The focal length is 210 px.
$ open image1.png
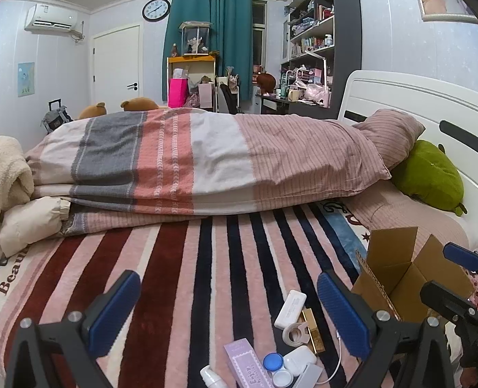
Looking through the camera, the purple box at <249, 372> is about 21 cm away.
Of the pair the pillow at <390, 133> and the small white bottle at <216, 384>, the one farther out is the pillow.
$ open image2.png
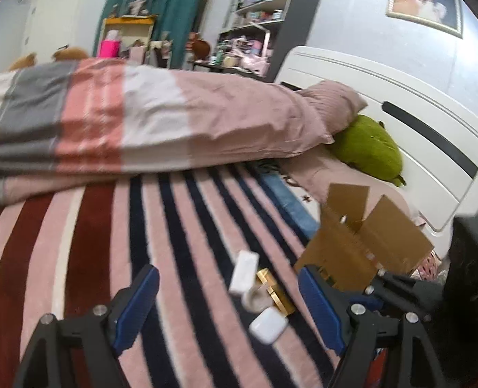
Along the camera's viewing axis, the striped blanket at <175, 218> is 39 cm out.
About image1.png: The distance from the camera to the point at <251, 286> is 38 cm.
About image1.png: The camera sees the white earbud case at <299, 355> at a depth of 24 cm.
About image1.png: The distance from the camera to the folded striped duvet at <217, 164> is 55 cm.
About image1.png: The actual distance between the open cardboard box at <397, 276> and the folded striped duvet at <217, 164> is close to 51 cm.
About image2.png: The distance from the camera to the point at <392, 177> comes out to 63 cm.
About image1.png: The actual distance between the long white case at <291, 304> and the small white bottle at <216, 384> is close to 19 cm.
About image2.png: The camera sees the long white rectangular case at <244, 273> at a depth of 31 cm.
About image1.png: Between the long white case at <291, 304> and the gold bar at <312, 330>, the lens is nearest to the gold bar.
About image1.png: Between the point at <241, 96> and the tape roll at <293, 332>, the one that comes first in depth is the tape roll at <293, 332>.
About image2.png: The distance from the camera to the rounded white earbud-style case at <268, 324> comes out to 24 cm.
